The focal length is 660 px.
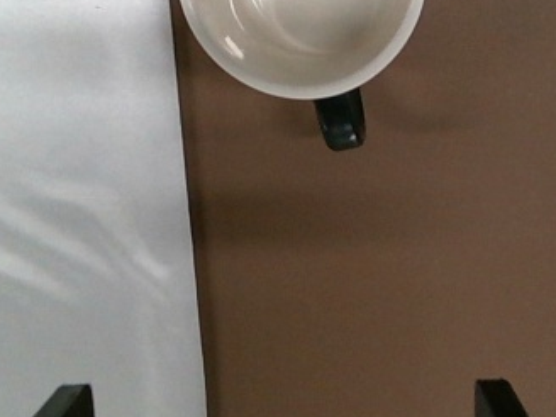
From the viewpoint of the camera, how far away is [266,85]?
26.5cm

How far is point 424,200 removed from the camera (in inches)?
13.97

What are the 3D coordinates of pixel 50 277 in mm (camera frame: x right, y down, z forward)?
(-135, 40, 407)

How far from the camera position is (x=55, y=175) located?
1.251 ft

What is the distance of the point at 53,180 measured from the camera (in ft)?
1.25

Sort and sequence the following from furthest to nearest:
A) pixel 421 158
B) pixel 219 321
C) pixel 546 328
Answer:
pixel 219 321, pixel 546 328, pixel 421 158

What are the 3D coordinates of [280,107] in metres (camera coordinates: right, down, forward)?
(0.002, -0.054, 0.349)

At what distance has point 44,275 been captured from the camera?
0.41m

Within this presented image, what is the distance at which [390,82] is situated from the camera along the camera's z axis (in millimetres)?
333

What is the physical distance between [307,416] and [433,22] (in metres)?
0.25

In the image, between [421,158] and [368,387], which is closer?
[421,158]

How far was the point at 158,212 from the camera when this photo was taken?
380 mm

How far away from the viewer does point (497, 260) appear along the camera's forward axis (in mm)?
362

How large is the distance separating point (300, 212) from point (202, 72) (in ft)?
0.31

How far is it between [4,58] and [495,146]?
26.8cm

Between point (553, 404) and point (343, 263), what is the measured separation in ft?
0.51

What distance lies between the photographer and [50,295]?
411mm

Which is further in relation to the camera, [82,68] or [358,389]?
[358,389]

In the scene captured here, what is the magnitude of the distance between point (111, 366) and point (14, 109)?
0.17 meters

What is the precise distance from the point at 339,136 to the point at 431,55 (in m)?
0.07

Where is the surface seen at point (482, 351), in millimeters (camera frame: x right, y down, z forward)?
(120, 84, 384)

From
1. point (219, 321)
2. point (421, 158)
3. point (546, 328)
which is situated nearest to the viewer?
point (421, 158)

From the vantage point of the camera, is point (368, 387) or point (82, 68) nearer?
point (82, 68)
